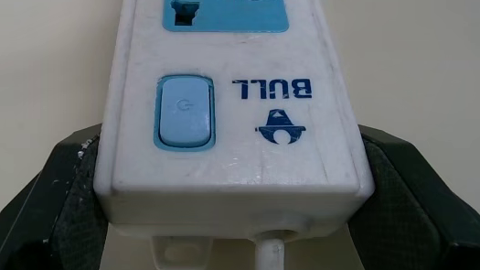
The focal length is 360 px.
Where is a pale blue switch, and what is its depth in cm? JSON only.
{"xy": [185, 111], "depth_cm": 7.8}
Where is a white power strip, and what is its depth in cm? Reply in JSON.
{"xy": [230, 59], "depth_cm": 8.6}
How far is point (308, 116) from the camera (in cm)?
7.7
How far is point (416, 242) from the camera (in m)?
0.062
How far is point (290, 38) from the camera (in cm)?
9.1
